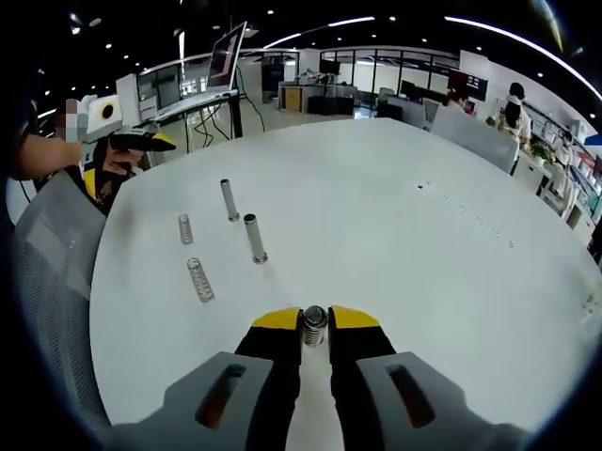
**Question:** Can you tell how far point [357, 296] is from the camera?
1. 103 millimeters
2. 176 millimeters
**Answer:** 2

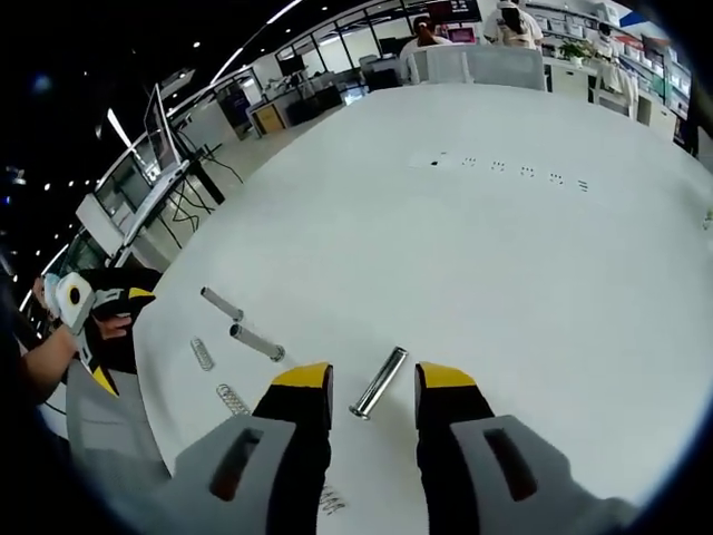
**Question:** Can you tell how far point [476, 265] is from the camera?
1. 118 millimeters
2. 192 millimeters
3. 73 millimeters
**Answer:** 2

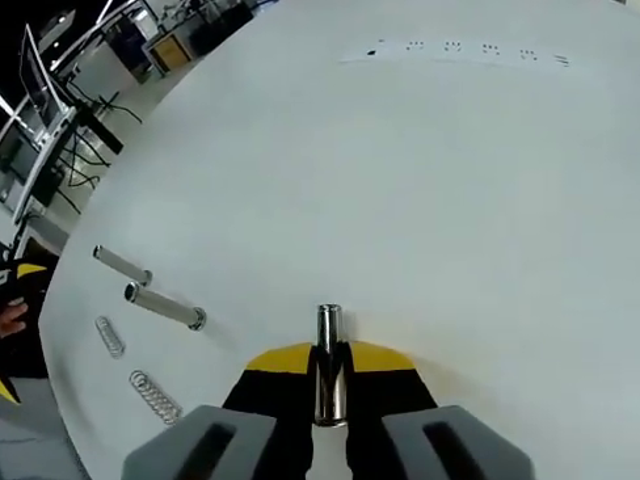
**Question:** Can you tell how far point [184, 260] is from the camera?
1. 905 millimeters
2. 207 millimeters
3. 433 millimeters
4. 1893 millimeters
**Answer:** 2

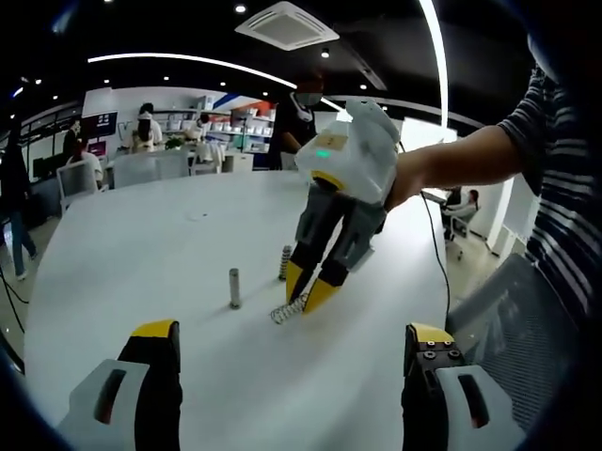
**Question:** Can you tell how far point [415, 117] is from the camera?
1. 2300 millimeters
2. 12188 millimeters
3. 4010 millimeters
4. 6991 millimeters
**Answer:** 3

